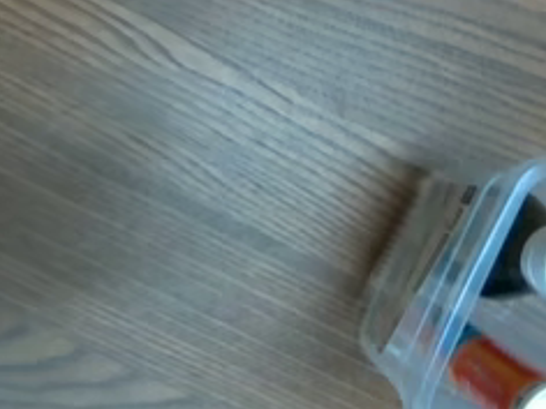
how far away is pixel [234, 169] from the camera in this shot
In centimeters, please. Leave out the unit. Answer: 38.1
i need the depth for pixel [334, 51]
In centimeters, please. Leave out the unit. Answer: 38.5
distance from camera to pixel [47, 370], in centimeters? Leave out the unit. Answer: 37.2
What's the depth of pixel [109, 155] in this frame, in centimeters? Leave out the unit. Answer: 36.5
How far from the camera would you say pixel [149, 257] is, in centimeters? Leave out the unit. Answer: 37.6
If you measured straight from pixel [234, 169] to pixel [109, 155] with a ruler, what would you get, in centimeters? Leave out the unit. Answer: 6.3
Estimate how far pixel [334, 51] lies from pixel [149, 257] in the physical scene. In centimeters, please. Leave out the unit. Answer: 14.1
